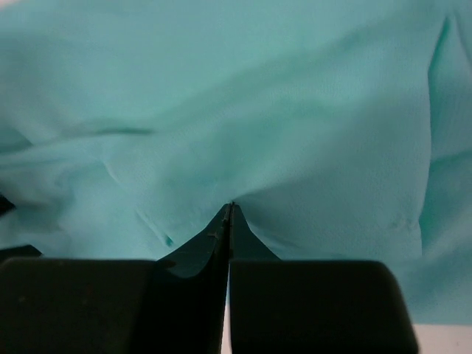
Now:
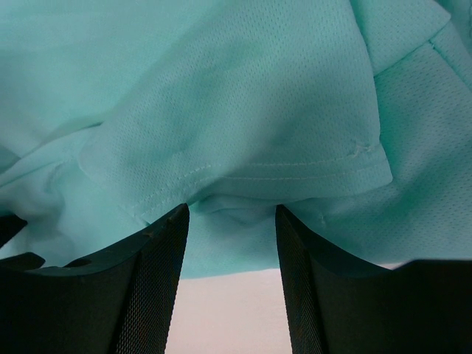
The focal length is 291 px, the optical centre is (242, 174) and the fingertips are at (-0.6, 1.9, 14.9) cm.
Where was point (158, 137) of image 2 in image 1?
[205, 163]
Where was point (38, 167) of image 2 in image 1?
[55, 159]
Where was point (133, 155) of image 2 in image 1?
[174, 174]
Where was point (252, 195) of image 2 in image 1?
[287, 238]
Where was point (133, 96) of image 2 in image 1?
[188, 118]
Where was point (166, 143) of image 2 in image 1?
[211, 170]
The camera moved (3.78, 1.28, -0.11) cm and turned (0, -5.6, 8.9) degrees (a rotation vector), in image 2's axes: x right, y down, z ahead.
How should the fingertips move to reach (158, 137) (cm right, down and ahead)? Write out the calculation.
Match in image 1: (205, 163)
Lens distortion: small
Corrected for the turn = (205, 163) rotated by (0, 5.6, -8.9) degrees = (232, 167)
Disparity in x = 232 - 158 = 74 px
Pixels from centre = 232 - 242 = -10 px
Depth = (focal length · move right - pixels from centre · move ahead) / disparity = (291 · 3.78 - (-10) · (-0.11)) / 74 = (1099.98 - 1.1) / 74 = 1098.88 / 74 = 14.8 cm
Right of the camera = (x - centre x) · depth / focal length = (158 - 242) · 14.8 / 291 = -4.3 cm
Down from the camera = (y - centre y) · depth / focal length = (137 - 174) · 14.8 / 291 = -1.9 cm
Offset = (right, down, depth) - fingertips = (-4.3, -1.9, 14.8) - (-0.6, 1.9, 14.9) = (-3.7, -3.8, -0.1) cm
Is that point where the fingertips would close? no
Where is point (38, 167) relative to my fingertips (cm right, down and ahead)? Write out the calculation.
Match in image 1: (55, 159)
Lens distortion: small
Corrected for the turn = (55, 159) rotated by (0, 5.6, -8.9) degrees = (93, 185)
Disparity in x = 93 - 38 = 55 px
Pixels from centre = 93 - 242 = -149 px
Depth = (focal length · move right - pixels from centre · move ahead) / disparity = (291 · 3.78 - (-149) · (-0.11)) / 55 = (1099.98 - 16.39) / 55 = 1083.59 / 55 = 19.7 cm
Right of the camera ≈ -14.1 cm
Down from the camera ≈ -0.5 cm
Offset = (right, down, depth) - fingertips = (-14.1, -0.5, 19.7) - (-0.6, 1.9, 14.9) = (-13.5, -2.4, 4.8) cm
Is that point where the fingertips would close? no
